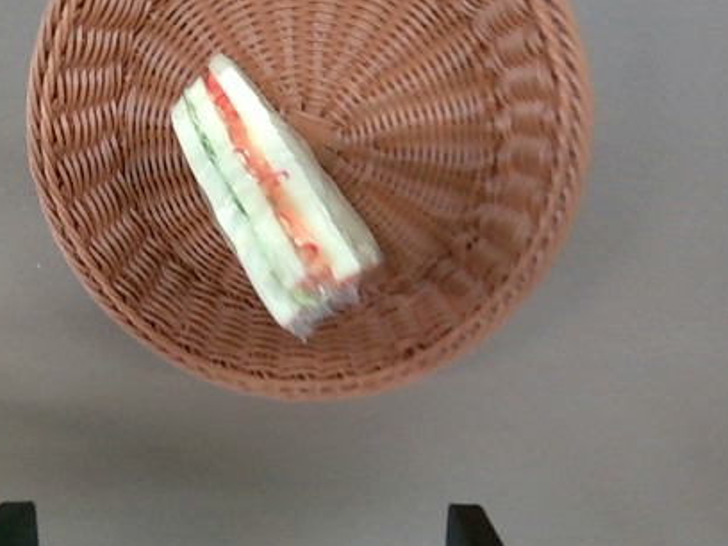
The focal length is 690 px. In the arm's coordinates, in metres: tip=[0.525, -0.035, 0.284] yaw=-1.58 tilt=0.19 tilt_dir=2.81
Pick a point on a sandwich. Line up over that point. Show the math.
Sandwich: pixel (270, 195)
Where the gripper would land: (290, 288)
Gap right in the image ≈ -0.011 m
Gap up in the image ≈ 0.036 m
Image right, in the arm's axes = (cos(yaw), sin(yaw)) = (cos(-1.58), sin(-1.58)) = (-0.009, -1.000)
Image up, in the arm's axes = (-sin(yaw), cos(yaw)) = (1.000, -0.009)
Move = gap right × image right + gap up × image up = -0.011 × (-0.009, -1.000) + 0.036 × (1.000, -0.009) = (0.036, 0.011) m
Goal = tip + move = (0.525, -0.035) + (0.036, 0.011) = (0.561, -0.024) m
Length of the move = √(0.036² + 0.011²) = 0.038 m
Already lined up (within 0.02 m)? 0.038 ≥ 0.02, so no
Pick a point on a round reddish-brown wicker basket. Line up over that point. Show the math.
Round reddish-brown wicker basket: pixel (473, 50)
Where the gripper would land: (290, 288)
Gap right in the image ≈ 0.095 m
Gap up in the image ≈ 0.100 m
Image right, in the arm's axes = (cos(yaw), sin(yaw)) = (cos(-1.58), sin(-1.58)) = (-0.009, -1.000)
Image up, in the arm's axes = (-sin(yaw), cos(yaw)) = (1.000, -0.009)
Move = gap right × image right + gap up × image up = 0.095 × (-0.009, -1.000) + 0.100 × (1.000, -0.009) = (0.099, -0.096) m
Goal = tip + move = (0.525, -0.035) + (0.099, -0.096) = (0.624, -0.131) m
Length of the move = √(0.099² + (-0.096)²) = 0.138 m
Already lined up (within 0.02 m)? 0.138 ≥ 0.02, so no
